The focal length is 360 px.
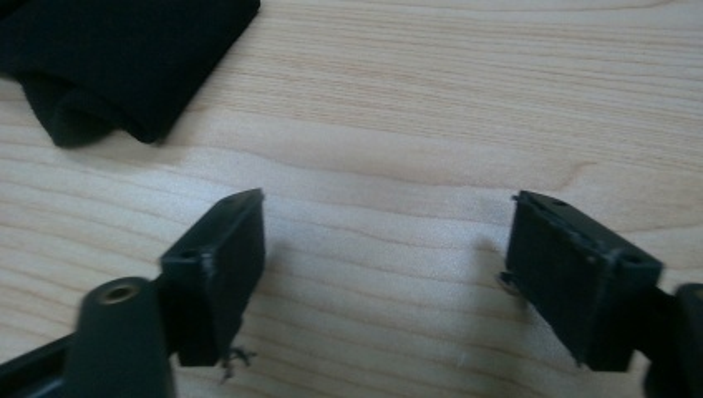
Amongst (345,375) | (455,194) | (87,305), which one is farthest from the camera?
(455,194)

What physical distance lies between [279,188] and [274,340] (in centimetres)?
4.7

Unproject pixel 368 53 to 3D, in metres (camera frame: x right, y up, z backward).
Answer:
(0.008, 0.059, -0.146)

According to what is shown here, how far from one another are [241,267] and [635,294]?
0.07 meters

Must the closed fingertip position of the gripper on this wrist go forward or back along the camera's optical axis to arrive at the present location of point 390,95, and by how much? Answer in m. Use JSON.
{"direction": "forward", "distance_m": 0.023}

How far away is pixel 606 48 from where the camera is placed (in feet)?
0.48

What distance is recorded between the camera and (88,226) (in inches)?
4.35

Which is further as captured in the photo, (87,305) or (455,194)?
(455,194)

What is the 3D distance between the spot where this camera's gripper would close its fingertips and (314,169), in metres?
0.03

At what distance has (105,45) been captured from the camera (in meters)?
0.13

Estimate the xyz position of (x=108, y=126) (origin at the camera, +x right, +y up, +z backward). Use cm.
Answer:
(-8.6, 2.6, -12.8)

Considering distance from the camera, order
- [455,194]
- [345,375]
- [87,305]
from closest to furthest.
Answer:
1. [87,305]
2. [345,375]
3. [455,194]

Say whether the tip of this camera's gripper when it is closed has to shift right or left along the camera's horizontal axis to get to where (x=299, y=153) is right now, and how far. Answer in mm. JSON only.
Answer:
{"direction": "left", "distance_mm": 26}

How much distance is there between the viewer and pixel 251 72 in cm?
14.1

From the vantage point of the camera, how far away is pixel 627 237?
109 millimetres

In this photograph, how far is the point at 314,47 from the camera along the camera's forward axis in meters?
0.15

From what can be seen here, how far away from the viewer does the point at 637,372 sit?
81 millimetres

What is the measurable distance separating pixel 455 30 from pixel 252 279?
0.13 metres

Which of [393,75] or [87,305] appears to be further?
[393,75]

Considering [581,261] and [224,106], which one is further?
[224,106]

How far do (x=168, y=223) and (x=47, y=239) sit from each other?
36 millimetres

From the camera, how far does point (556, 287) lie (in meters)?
0.07

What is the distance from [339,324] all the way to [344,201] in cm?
3.7

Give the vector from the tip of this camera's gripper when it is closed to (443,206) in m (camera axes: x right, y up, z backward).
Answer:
(0.020, 0.006, -0.001)

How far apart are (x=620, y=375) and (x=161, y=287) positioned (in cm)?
9.9

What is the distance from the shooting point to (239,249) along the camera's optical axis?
75 millimetres

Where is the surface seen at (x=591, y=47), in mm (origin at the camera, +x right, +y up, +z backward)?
(100, 63, -148)
